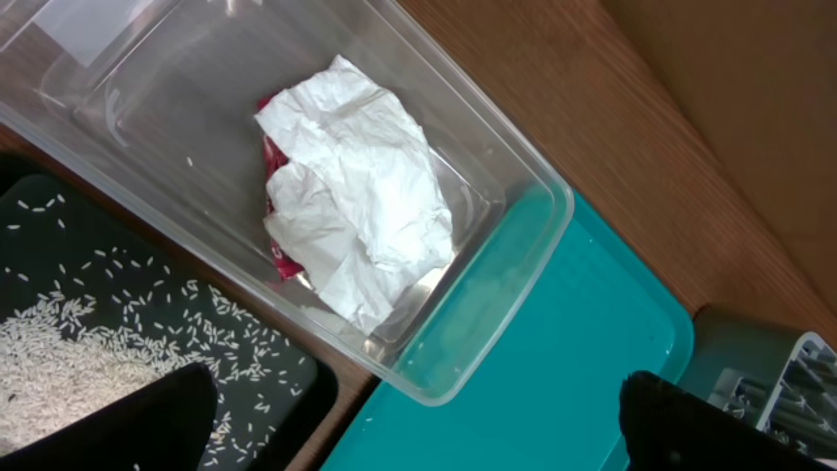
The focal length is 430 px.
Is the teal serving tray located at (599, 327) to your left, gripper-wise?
No
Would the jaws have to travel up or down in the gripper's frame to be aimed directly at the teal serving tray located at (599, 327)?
down
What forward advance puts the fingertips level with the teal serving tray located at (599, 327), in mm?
297
